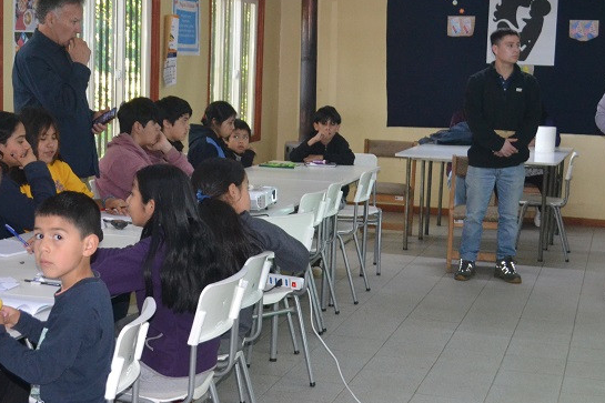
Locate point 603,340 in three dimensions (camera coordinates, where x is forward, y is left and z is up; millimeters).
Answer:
(5606, -1587, -736)

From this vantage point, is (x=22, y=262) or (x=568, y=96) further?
(x=568, y=96)

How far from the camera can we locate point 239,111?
401 inches

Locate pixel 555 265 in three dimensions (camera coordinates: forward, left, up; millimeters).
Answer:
(7760, -1857, -474)

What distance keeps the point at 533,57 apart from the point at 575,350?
5.29 m

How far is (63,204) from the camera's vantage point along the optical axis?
2578 millimetres

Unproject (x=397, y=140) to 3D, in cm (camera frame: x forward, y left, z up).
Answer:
(1019, -93, 60)

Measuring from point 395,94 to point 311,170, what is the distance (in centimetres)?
387

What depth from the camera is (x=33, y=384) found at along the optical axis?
2489mm

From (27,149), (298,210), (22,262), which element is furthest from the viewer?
(298,210)

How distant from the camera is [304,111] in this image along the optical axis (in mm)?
10447

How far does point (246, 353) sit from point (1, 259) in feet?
5.77

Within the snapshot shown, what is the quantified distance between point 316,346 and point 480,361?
2.62ft

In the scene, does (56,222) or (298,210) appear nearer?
(56,222)

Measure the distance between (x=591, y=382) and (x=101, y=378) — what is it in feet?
9.69

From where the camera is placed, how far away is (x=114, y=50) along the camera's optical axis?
24.9ft

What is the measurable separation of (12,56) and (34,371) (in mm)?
4050

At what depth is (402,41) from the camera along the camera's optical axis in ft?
34.2

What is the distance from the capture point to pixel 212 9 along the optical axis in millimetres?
9078

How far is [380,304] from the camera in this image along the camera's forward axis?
6219 mm

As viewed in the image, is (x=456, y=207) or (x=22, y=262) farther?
(x=456, y=207)

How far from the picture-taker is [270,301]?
424 cm

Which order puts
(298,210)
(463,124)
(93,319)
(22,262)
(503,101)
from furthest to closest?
(463,124) > (503,101) > (298,210) > (22,262) > (93,319)
